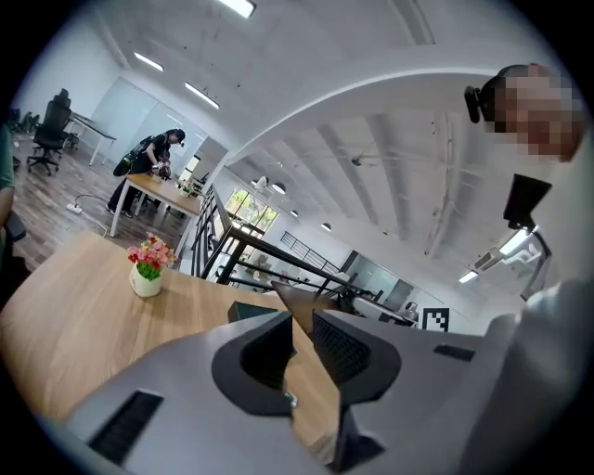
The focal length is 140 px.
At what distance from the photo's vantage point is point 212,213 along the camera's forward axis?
6.214ft

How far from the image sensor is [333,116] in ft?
2.948

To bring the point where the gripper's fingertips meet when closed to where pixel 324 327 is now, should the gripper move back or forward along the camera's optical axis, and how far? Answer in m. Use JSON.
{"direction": "back", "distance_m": 0.018}

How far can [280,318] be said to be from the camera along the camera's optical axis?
0.090 meters

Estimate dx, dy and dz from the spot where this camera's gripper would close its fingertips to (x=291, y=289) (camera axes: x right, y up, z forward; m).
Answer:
(-0.078, -0.466, 1.283)

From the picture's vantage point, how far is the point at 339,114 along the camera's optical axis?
851 mm

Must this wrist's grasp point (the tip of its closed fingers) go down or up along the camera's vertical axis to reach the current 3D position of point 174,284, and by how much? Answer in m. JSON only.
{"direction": "down", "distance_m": 0.141}

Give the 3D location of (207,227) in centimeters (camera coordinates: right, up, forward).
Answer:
(-123.4, 16.1, 169.9)

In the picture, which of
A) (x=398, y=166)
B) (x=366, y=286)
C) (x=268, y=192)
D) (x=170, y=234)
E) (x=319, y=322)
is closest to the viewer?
(x=319, y=322)

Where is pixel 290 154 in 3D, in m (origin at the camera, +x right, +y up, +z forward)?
(-0.296, 2.906, 4.339)

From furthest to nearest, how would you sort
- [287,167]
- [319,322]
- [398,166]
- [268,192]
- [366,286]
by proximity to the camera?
[268,192], [366,286], [287,167], [398,166], [319,322]

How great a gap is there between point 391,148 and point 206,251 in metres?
3.440

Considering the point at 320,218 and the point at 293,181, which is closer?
the point at 293,181

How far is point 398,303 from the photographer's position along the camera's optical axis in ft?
15.914

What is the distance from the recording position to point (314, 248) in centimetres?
652.6

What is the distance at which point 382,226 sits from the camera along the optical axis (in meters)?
5.141

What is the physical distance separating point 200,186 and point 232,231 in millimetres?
4575

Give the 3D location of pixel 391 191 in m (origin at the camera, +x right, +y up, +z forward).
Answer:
(2.340, 1.220, 3.078)

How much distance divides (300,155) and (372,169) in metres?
2.343

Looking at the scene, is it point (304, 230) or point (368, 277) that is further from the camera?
point (304, 230)

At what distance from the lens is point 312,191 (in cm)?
591.0

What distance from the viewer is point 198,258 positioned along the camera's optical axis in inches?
53.42

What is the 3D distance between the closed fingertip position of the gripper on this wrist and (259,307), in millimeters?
632

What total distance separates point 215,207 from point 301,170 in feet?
12.641

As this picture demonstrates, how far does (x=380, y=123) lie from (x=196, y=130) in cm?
504.8

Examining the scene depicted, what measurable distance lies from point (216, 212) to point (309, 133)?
3.002 m

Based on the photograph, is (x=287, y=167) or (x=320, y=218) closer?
(x=287, y=167)
